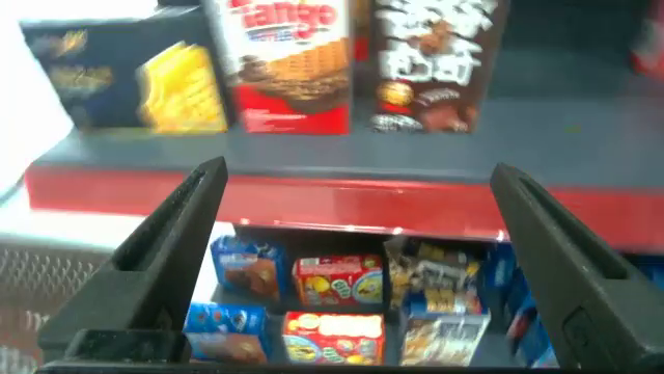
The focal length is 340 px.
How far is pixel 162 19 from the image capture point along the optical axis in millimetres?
261

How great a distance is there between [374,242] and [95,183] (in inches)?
17.62

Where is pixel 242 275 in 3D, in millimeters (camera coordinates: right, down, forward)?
(-166, 153, 622)

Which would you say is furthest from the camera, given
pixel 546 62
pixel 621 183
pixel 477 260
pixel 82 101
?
pixel 477 260

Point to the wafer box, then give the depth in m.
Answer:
[285, 62], 0.268 m

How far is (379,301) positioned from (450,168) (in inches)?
16.43

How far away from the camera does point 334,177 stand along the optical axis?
269 mm

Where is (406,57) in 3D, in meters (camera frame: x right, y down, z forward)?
(0.057, -0.104, 0.264)

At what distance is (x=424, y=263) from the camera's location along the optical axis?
517mm

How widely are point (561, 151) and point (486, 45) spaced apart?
0.109m

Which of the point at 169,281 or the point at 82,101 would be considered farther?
the point at 82,101

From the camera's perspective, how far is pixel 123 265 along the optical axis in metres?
0.081

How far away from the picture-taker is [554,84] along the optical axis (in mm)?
371

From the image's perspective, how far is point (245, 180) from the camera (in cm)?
27.5

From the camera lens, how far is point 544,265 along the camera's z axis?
0.308 feet

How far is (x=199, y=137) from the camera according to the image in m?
0.319

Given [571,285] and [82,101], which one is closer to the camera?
[571,285]

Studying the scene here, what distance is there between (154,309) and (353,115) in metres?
0.277
